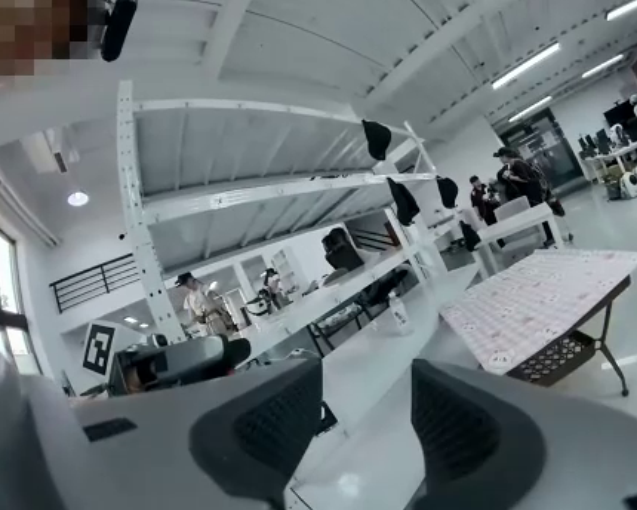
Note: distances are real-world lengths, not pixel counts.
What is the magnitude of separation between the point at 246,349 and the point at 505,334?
751 millimetres

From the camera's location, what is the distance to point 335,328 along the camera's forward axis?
1633 mm

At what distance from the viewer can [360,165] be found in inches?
78.15

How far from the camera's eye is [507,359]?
0.44m

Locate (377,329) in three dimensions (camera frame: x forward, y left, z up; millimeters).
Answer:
(1308, -350, -466)

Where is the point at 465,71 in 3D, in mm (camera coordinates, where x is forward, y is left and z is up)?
(2292, -2047, 2783)

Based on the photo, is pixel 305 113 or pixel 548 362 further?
pixel 305 113

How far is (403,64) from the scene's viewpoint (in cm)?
197.0

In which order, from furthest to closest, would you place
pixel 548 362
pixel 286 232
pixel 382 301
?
pixel 382 301 > pixel 286 232 > pixel 548 362

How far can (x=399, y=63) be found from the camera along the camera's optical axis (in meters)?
2.01

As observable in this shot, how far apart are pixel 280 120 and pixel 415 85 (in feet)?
8.91

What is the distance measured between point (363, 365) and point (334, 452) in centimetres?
45.4

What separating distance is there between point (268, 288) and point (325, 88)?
4.25m

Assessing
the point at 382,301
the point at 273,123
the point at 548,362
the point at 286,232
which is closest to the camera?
the point at 548,362

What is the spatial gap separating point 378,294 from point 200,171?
183.2cm

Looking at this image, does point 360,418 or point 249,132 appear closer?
point 360,418

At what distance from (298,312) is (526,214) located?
7.300 ft

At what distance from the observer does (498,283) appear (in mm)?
885

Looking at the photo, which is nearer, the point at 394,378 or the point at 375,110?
the point at 394,378

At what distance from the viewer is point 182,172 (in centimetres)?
106.3

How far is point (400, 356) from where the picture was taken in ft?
2.79

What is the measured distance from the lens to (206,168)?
3.689 ft

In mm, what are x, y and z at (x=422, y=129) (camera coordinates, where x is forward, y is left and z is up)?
(3739, -1969, 2508)
